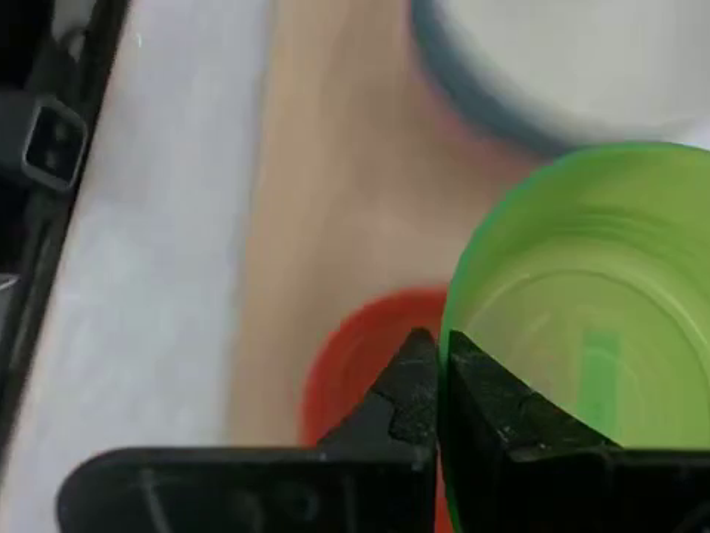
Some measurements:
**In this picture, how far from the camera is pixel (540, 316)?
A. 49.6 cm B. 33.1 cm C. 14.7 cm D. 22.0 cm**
C

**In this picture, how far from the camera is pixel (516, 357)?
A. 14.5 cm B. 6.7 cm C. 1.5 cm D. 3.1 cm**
A

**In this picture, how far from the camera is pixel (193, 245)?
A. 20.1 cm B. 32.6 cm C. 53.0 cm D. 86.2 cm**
B

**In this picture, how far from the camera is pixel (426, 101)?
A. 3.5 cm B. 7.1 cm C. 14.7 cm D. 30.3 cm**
D

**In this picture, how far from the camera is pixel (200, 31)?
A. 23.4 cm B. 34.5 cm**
B

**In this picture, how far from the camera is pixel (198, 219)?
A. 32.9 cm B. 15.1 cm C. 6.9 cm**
A

